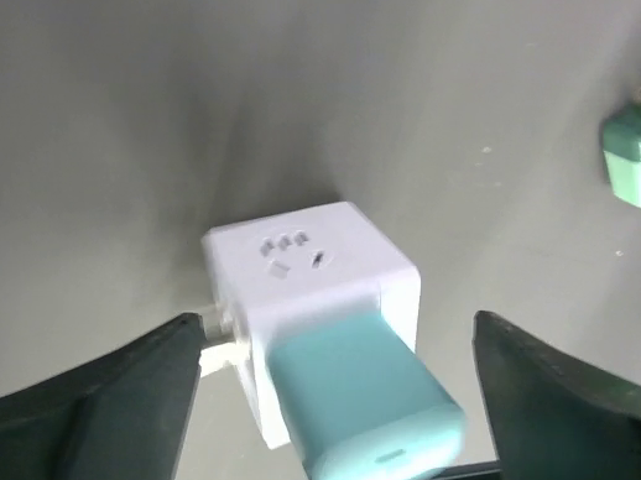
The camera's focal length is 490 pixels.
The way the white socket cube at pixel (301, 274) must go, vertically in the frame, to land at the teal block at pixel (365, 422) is down.
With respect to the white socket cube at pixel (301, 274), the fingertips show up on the right side of the frame.
